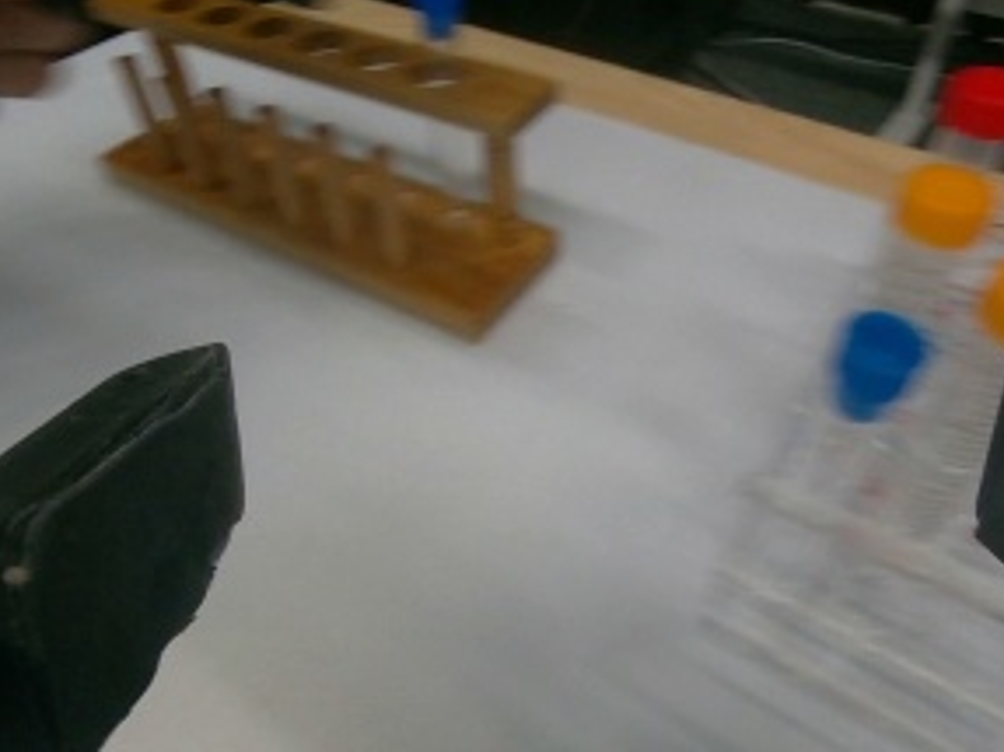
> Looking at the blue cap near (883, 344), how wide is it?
1.4cm
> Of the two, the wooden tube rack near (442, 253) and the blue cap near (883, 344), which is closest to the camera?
The blue cap
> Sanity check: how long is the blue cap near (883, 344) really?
2.1cm
